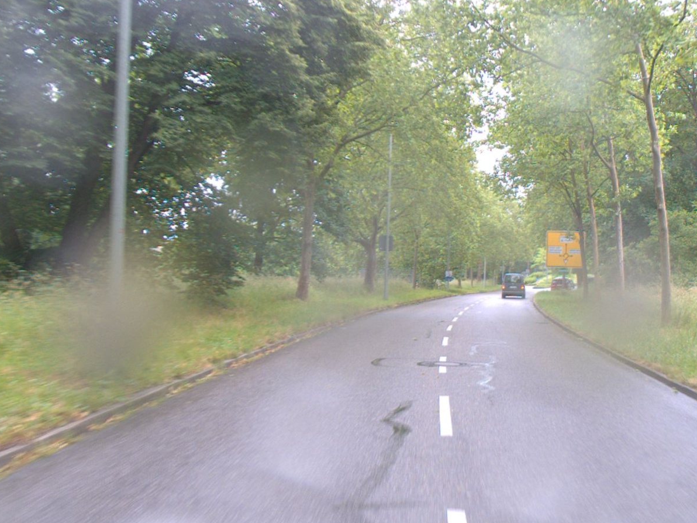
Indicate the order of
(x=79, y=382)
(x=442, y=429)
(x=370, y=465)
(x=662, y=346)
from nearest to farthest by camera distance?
1. (x=370, y=465)
2. (x=442, y=429)
3. (x=79, y=382)
4. (x=662, y=346)

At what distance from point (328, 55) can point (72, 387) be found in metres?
17.7

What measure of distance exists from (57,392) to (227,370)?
16.5 feet

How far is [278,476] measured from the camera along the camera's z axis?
6987 mm

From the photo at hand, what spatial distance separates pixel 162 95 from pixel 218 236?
5.71 meters

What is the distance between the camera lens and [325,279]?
165 feet

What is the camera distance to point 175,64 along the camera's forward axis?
21725 mm

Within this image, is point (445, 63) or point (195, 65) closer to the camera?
point (195, 65)

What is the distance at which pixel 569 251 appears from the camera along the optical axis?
68026 millimetres

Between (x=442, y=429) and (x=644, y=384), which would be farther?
(x=644, y=384)

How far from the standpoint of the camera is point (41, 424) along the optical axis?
8487 mm

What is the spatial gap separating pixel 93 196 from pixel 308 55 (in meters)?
7.02

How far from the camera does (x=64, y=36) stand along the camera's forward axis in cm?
2121

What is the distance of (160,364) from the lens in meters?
12.9

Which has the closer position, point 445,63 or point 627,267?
point 445,63

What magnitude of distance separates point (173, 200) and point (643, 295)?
15783 mm

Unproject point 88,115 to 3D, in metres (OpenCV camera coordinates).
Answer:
(-5.94, -3.19, 22.07)

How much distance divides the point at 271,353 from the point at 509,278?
181 feet

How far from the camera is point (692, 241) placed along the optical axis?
38.0m

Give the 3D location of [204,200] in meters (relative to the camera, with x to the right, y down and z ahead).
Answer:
(-4.12, -1.67, 27.55)

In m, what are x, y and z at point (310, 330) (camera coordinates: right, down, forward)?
(-0.95, 1.66, 23.71)

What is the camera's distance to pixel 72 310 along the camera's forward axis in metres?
18.3

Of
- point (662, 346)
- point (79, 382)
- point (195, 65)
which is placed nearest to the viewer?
point (79, 382)
